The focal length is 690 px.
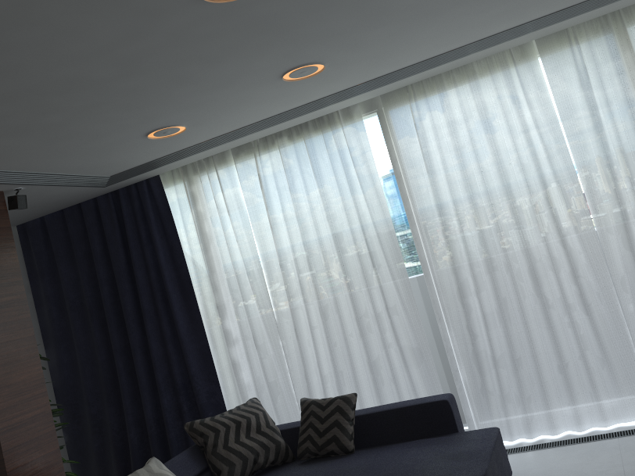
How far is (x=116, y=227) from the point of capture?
577 centimetres

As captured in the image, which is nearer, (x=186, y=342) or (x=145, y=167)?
(x=145, y=167)

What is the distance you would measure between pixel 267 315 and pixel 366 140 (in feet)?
5.13

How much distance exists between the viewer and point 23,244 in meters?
6.15

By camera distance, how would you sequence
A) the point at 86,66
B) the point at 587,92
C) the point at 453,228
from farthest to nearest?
1. the point at 453,228
2. the point at 587,92
3. the point at 86,66

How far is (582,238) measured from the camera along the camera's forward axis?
4553 millimetres

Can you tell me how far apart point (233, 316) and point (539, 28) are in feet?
10.2

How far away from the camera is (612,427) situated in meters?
4.56

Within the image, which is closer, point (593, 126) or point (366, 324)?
point (593, 126)

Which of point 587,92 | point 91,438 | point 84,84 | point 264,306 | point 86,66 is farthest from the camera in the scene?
point 91,438

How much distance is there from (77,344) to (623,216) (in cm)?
441

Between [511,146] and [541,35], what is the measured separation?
0.75 meters

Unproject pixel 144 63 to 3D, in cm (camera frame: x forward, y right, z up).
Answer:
(304, -78, 78)

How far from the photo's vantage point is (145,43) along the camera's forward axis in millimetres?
2817

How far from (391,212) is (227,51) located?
2.31 meters

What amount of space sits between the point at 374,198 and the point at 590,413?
2024 millimetres

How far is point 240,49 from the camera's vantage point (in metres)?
3.20

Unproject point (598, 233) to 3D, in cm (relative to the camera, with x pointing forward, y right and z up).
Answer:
(452, 182, 3)

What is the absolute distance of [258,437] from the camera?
451 centimetres

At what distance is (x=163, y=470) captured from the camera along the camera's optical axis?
3.80 m

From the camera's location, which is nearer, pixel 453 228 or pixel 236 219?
pixel 453 228

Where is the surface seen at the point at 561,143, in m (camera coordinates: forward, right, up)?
(4.56, 1.61, 0.63)

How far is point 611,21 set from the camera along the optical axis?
4447mm
